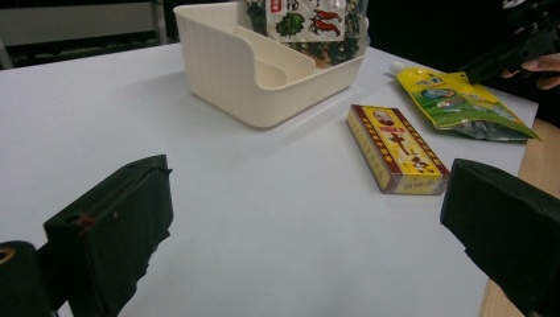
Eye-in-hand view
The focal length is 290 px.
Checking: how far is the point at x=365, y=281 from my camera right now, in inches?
7.1
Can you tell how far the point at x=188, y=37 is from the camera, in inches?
11.4
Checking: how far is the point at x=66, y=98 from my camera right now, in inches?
11.8
